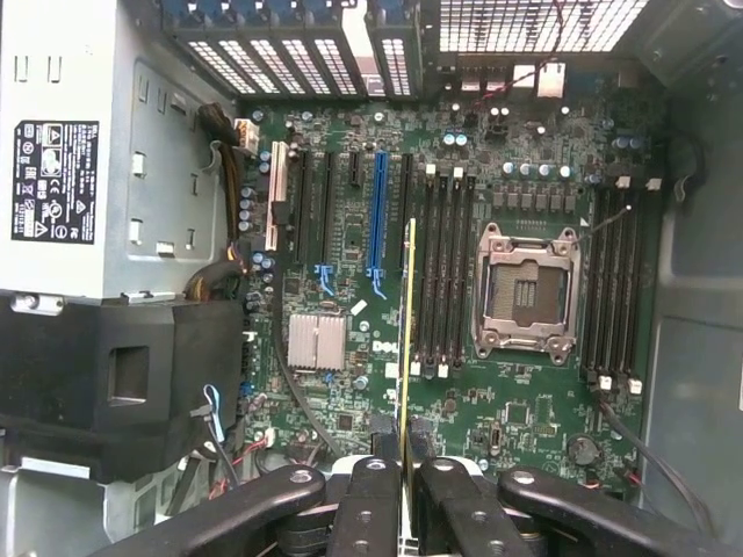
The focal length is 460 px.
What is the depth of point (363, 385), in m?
0.36
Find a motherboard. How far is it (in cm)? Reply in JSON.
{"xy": [527, 194], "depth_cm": 34.3}
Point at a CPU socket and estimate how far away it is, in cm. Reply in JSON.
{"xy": [525, 301], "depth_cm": 34.4}
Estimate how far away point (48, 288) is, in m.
0.24
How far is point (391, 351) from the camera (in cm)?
36.3
